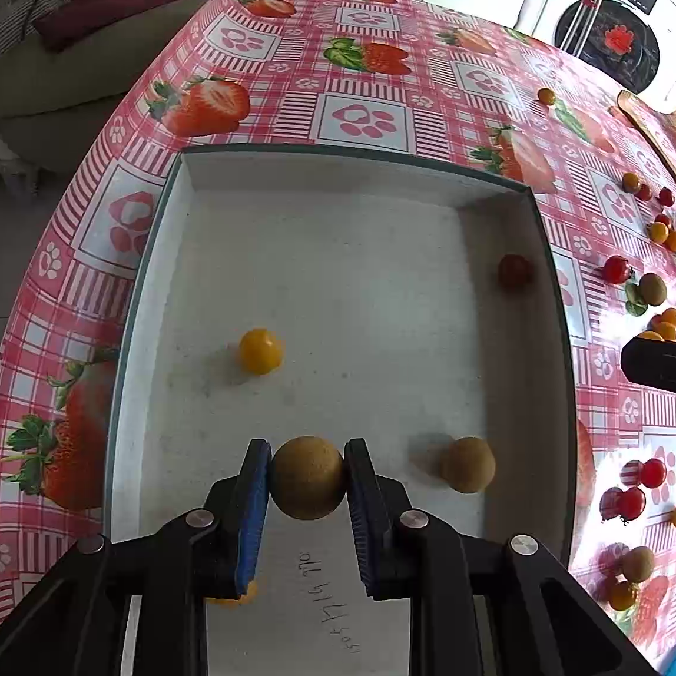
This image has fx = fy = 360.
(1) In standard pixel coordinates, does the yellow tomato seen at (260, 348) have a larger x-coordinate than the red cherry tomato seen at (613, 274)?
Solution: no
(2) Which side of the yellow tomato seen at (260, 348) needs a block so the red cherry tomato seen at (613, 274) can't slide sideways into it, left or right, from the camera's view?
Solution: right
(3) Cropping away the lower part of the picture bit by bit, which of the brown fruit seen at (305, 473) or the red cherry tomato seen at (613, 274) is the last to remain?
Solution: the red cherry tomato
